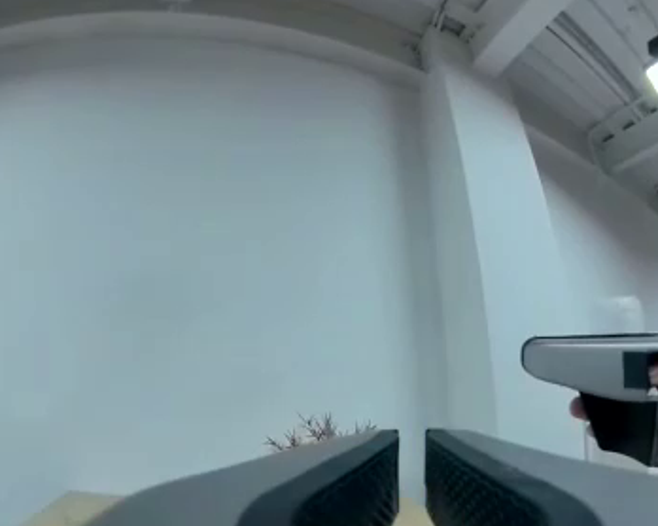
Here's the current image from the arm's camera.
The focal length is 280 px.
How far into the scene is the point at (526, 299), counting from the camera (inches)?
roughly 31.5 inches
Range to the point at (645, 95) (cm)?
roughly 110.4 centimeters
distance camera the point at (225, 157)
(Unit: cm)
roughly 99.6 centimeters
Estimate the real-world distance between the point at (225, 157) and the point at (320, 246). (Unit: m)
roughly 0.456 meters
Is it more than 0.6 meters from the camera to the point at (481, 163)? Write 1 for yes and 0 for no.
1
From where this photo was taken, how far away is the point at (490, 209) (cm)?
roughly 89.7 centimeters
